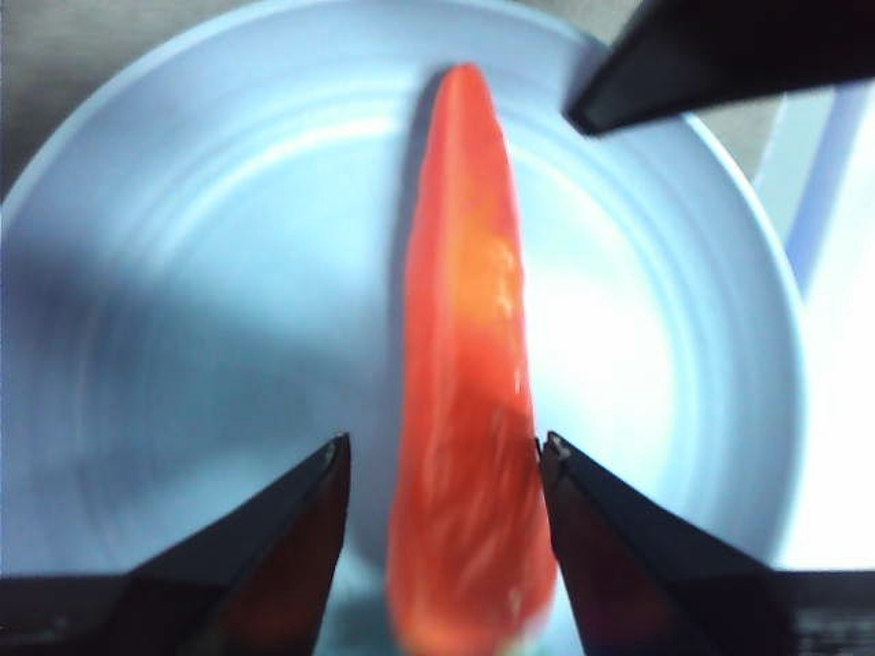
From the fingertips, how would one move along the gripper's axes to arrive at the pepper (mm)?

6 to the right, 28 down, 2 back

